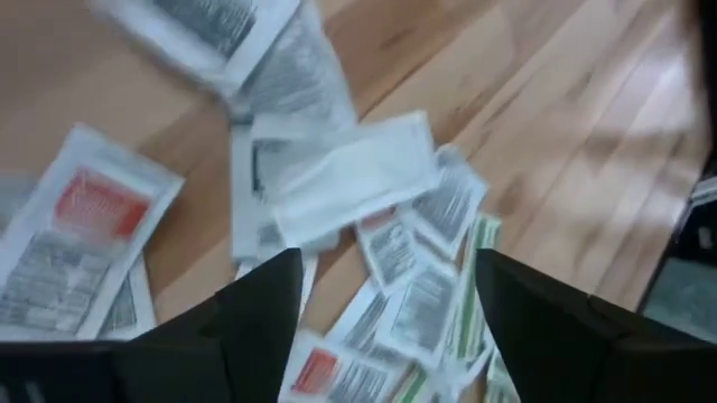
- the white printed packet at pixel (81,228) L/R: left
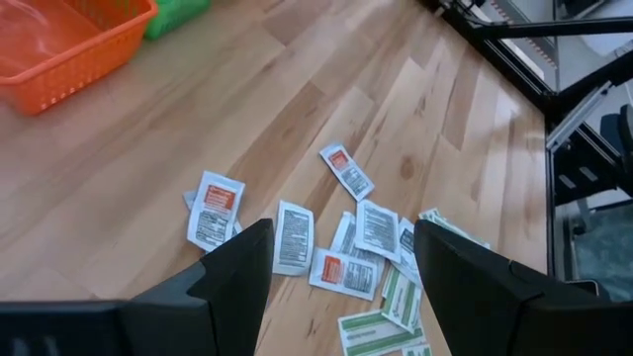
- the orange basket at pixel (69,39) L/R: left
